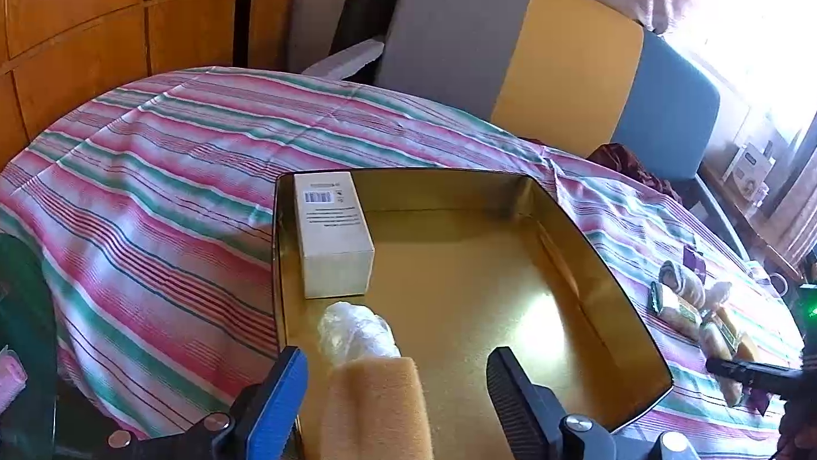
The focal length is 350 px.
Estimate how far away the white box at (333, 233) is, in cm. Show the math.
Real size ≈ 5.3 cm
Opposite edges: (298, 238), (369, 229)
Apparent size = sqrt((369 - 298)^2 + (238 - 229)^2) = 72 px
Depth = focal length * real size / apparent size = 350 * 5.3 / 72 = 25.8 cm
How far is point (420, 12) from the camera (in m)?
0.872
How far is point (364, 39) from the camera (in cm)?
99.7
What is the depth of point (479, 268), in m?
0.330
